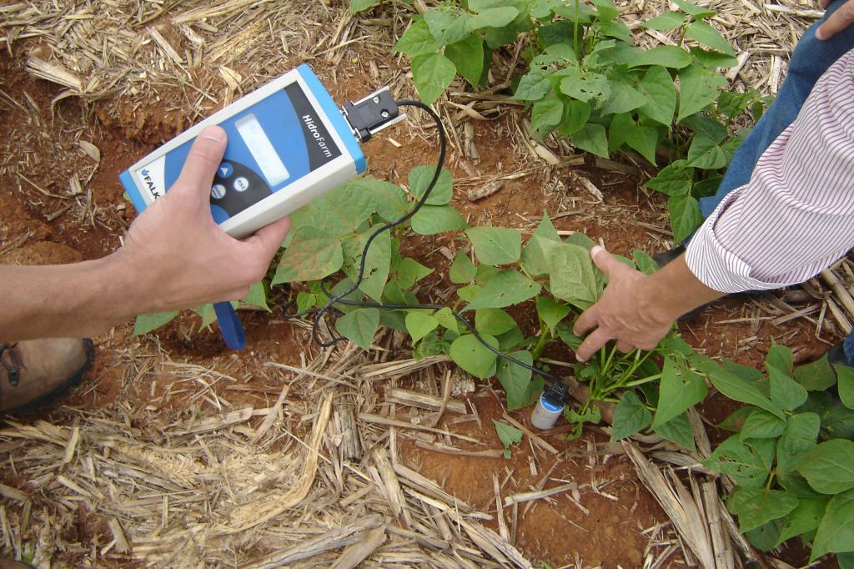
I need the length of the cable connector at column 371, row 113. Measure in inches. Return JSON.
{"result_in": 1.9}
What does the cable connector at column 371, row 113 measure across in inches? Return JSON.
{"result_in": 1.3}
